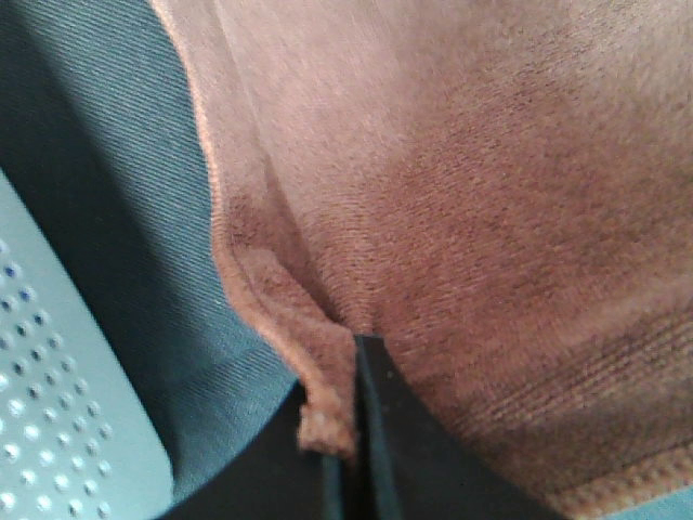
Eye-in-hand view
(1) Which is the more faraway one, point [157, 155] or point [425, 453]?
Solution: point [157, 155]
(2) Which is the more faraway one, point [92, 394] or point [326, 454]?
Solution: point [92, 394]
(3) Which is the more faraway one, point [87, 77] or point [214, 402]?
Solution: point [214, 402]
(4) Taking depth into account, what's the distance between point [157, 155] and point [326, 454]?
Solution: 17.4 centimeters
(5) what depth is point [75, 177] at
Solution: 22.3 centimeters
(6) What's the spatial distance between point [87, 77] and point [425, 453]?
Solution: 20.1 centimeters
